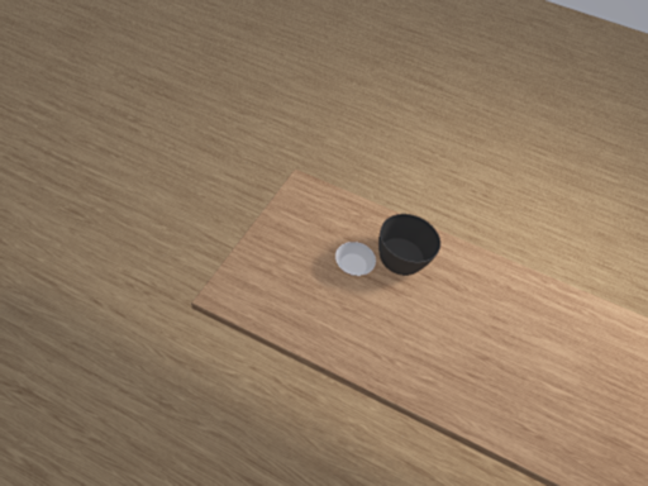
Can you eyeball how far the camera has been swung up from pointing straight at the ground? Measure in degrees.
39 deg
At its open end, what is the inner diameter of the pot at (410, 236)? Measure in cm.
16 centimeters
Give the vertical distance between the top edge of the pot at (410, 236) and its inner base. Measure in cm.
8 centimeters
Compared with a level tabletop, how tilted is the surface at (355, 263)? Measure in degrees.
0 deg
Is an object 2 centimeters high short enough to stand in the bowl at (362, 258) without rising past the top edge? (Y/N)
Y
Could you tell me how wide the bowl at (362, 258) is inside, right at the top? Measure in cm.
10 centimeters
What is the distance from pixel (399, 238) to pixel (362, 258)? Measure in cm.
14 centimeters
